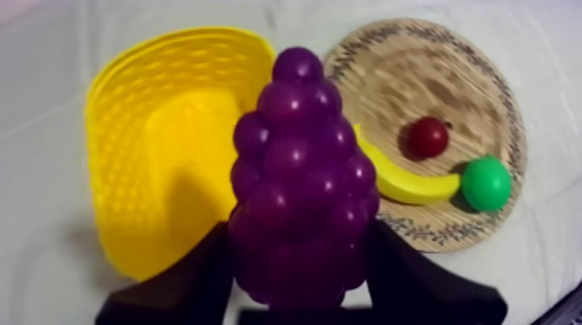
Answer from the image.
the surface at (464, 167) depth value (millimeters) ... 409
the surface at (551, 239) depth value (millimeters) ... 393
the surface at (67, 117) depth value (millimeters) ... 384
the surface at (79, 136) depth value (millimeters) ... 379
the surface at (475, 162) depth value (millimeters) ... 369
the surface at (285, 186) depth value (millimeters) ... 113
